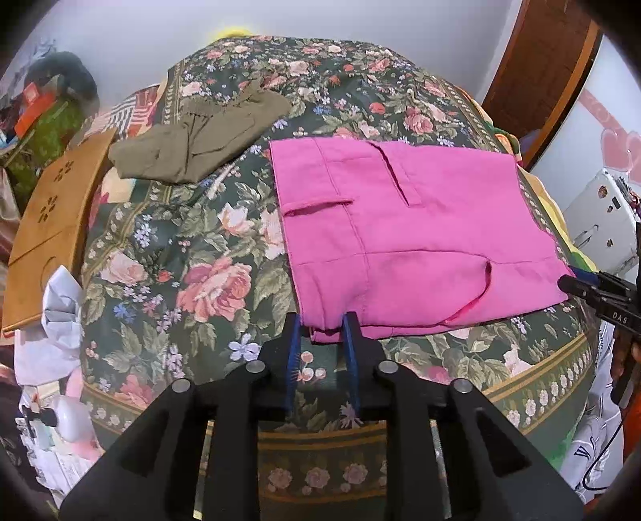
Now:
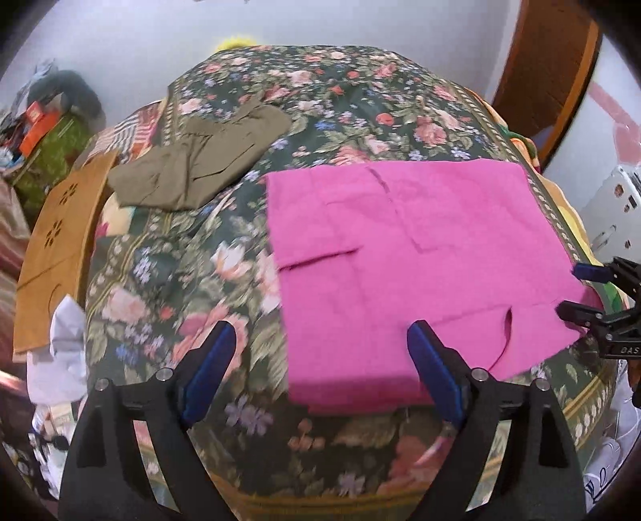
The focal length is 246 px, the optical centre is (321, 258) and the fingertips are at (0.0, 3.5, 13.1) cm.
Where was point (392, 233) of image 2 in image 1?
[385, 191]
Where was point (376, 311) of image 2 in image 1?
[370, 249]
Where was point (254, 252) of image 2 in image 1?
[257, 212]
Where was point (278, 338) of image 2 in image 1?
[281, 278]
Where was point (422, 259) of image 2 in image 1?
[411, 212]
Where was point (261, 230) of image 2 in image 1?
[263, 194]
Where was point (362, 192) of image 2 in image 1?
[361, 153]
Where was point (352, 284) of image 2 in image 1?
[349, 228]
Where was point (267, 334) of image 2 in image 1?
[271, 276]
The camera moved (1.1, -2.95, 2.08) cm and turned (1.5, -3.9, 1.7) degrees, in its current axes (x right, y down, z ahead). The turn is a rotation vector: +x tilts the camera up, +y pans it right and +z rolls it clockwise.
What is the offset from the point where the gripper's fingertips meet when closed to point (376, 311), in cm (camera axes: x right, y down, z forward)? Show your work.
Match in image 1: (370, 249)
Lens distortion: small
Corrected for the turn = (370, 249) rotated by (-1.5, 3.9, -1.7) degrees = (387, 254)
Disparity in y = 254 - 311 = -57 px
Pixels from centre = 254 - 258 = -4 px
Depth = (focal length · move down - pixels from centre · move ahead) / disparity = (246 · (-2.95) - (-4) · 2.08) / (-57) = (-725.7 - (-8.32)) / (-57) = -717.38 / (-57) = 12.6 cm
Right of the camera = (x - centre x) · depth / focal length = (376 - 321) · 12.6 / 246 = 2.8 cm
Down from the camera = (y - centre y) · depth / focal length = (311 - 258) · 12.6 / 246 = 2.7 cm
From the fingertips = (right, down, depth) - fingertips = (2.8, 2.7, 12.6) - (0.0, 3.5, 13.1) = (2.8, -0.8, -0.5) cm
Is that point where the fingertips would close? maybe
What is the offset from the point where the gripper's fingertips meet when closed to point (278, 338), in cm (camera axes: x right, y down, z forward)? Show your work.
Match in image 1: (281, 278)
Lens distortion: small
Corrected for the turn = (281, 278) rotated by (-1.5, 3.9, -1.7) degrees = (299, 285)
Disparity in y = 285 - 338 = -53 px
Pixels from centre = 285 - 258 = 27 px
Depth = (focal length · move down - pixels from centre · move ahead) / disparity = (246 · (-2.95) - 27 · 2.08) / (-53) = (-725.7 - 56.16) / (-53) = -781.86 / (-53) = 14.8 cm
Right of the camera ≈ -2.7 cm
Down from the camera ≈ 5.0 cm
From the fingertips = (right, down, depth) - fingertips = (-2.7, 5.0, 14.8) - (0.0, 3.5, 13.1) = (-2.7, 1.5, 1.7) cm
Is that point where the fingertips would close? no
